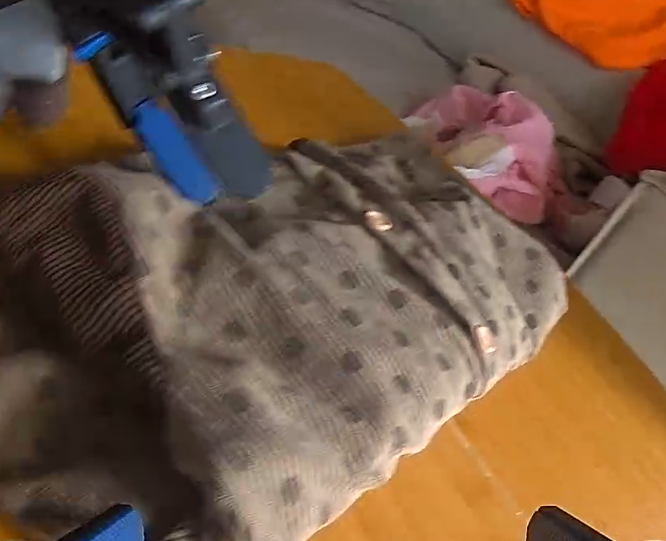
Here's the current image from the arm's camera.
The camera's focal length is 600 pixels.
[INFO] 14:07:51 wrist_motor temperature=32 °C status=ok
depth check: pixel <53, 156> beyond pixel <125, 221>? -> yes
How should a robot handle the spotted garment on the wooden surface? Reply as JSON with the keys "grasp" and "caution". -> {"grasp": "pinch the fabric gently along a folded edge", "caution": "avoid pulling on the buttons or undoing the folds"}
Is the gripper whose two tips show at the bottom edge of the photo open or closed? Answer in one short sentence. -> It is open.
Distance, the point at pixel <494, 148> to pixel <53, 156>? Roughly is fine. -> about 476 mm
Which is further into the scene, the point at pixel <494, 148> or the cardigan at pixel <286, 348>? -> the point at pixel <494, 148>
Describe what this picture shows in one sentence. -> A beige garment with dark spots and shiny buttons lies on a wooden surface beneath a blue and dark grey gripper, with pink, orange and red fabric in the background.
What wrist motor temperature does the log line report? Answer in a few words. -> 32 °C
